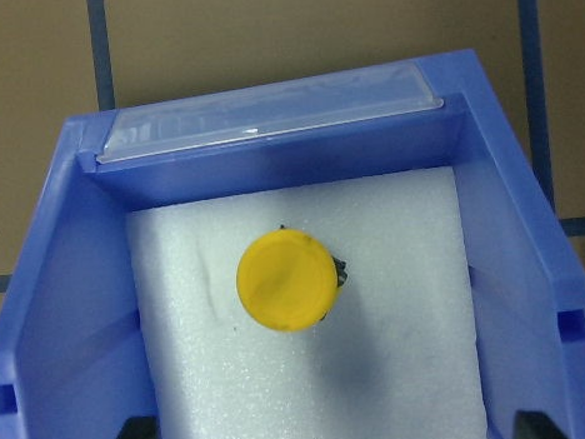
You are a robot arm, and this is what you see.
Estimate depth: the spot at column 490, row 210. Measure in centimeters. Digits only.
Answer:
23.9
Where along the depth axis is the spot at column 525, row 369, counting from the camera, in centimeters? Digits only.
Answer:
22.2
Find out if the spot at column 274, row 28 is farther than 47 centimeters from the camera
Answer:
No.
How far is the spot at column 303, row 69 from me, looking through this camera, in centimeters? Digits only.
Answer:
32.2
